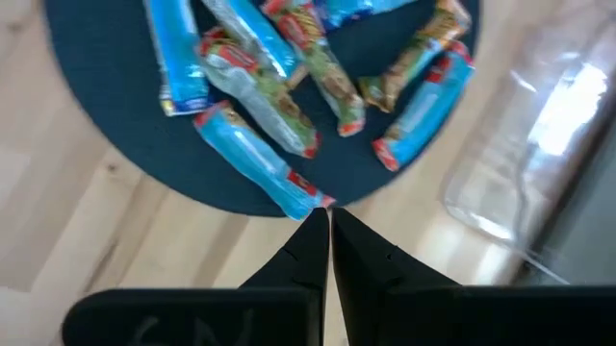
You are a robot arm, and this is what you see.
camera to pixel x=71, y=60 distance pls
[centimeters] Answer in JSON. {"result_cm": 23.5}
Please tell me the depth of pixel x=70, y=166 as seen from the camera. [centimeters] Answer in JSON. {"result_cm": 24.7}
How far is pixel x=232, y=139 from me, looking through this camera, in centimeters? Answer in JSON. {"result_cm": 24.9}
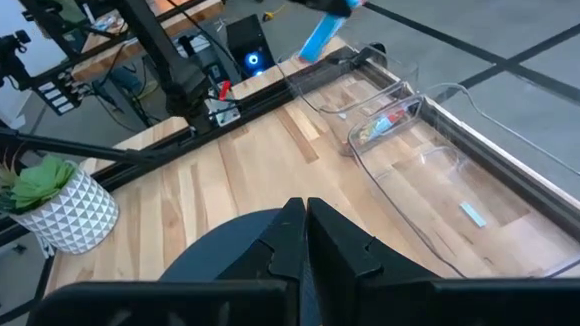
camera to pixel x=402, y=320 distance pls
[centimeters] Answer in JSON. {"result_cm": 4.6}
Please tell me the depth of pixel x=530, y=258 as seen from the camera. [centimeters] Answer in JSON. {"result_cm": 36.2}
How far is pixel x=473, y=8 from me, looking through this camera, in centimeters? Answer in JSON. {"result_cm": 234.7}
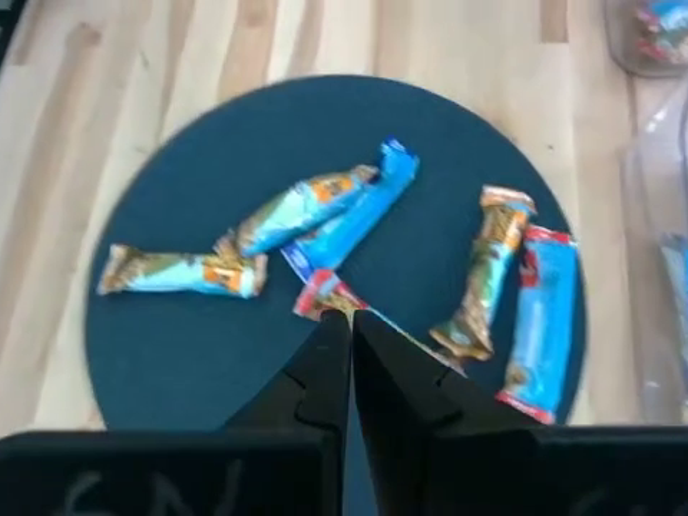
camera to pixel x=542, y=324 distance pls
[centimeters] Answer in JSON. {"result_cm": 31.9}
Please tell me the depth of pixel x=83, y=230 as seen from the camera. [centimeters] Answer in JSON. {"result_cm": 38.1}
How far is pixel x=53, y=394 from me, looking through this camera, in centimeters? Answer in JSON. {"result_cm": 34.0}
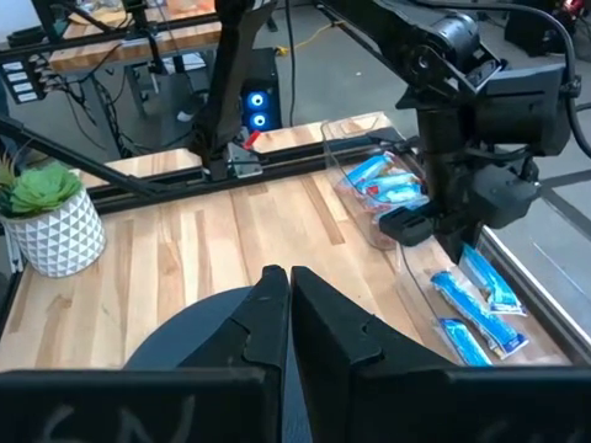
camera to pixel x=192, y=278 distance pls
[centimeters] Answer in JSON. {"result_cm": 61.4}
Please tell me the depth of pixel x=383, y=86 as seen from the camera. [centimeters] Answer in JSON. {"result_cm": 298.8}
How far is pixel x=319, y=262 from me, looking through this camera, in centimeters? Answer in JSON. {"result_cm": 62.8}
